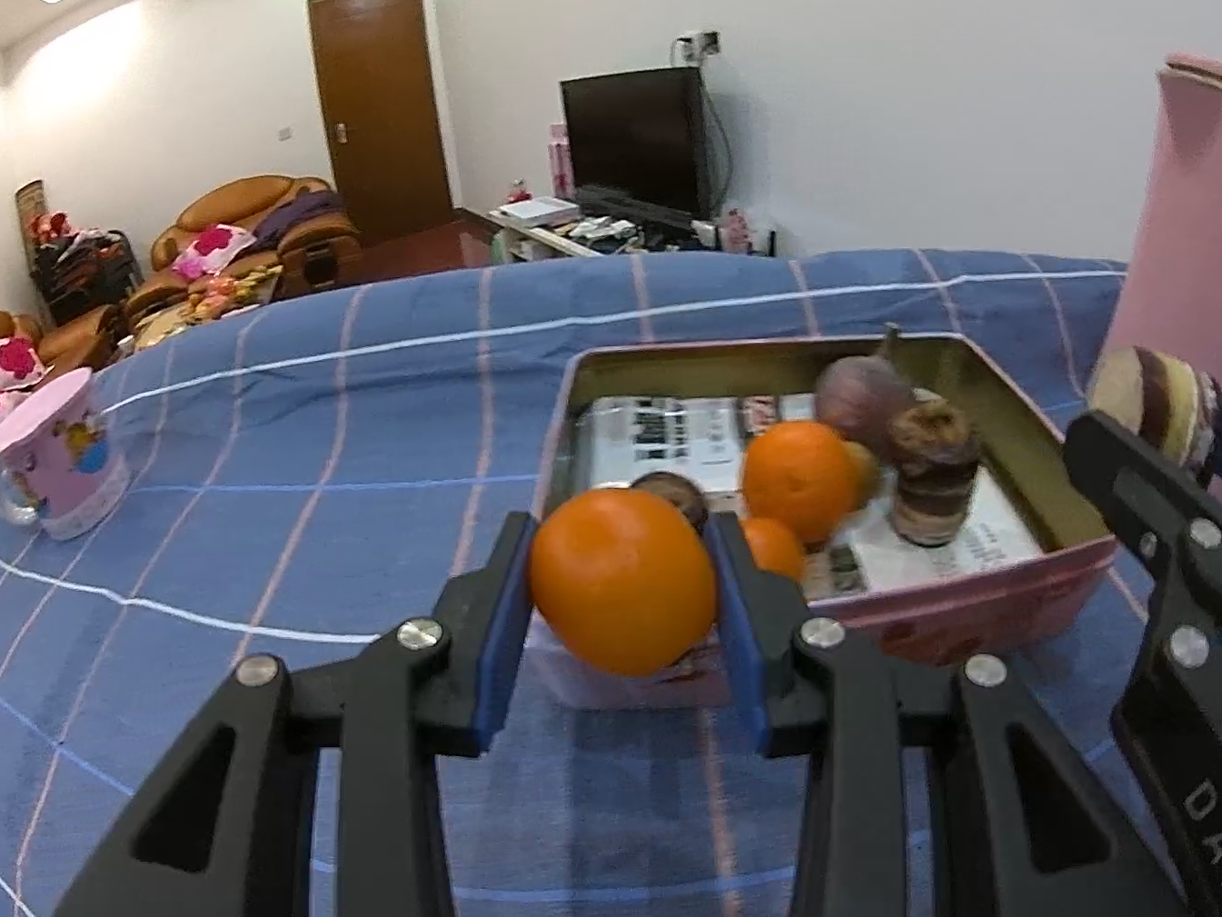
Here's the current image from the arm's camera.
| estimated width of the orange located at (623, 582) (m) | 0.033 |
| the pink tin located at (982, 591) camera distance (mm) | 127 |
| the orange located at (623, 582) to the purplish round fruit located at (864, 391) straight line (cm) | 16.6 |
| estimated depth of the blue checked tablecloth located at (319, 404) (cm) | 30.0 |
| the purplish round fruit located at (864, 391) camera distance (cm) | 21.9 |
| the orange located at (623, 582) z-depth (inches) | 3.7 |
